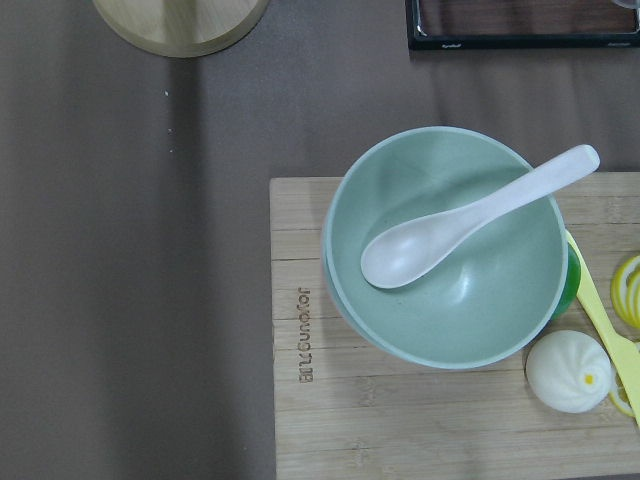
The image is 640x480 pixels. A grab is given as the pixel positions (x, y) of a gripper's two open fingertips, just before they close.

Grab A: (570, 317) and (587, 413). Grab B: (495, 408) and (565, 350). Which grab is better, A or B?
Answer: A

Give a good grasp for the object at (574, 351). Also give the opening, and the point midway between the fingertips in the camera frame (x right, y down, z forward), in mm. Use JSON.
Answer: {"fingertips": [[545, 420], [574, 317]], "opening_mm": 81, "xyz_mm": [182, 99, 352]}

